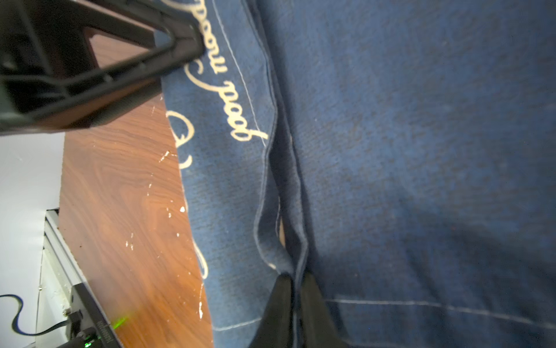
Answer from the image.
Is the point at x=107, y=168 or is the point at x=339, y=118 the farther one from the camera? the point at x=107, y=168
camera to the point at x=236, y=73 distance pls 0.108 metres
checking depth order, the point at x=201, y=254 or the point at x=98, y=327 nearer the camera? the point at x=201, y=254
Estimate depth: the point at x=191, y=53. 0.108 metres
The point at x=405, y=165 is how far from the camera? 0.079 metres
